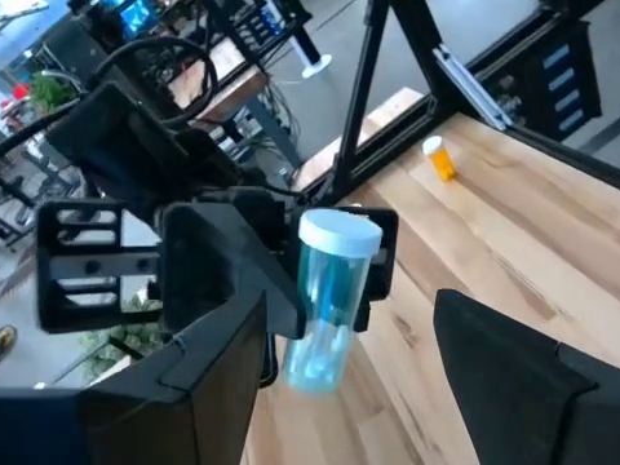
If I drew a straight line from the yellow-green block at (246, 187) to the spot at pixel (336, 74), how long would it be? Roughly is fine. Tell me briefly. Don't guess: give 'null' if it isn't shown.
null
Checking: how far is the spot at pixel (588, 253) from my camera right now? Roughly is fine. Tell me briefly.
Somewhere near 0.4 m.
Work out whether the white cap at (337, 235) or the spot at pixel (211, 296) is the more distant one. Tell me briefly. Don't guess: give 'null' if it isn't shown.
The spot at pixel (211, 296) is the farther one.
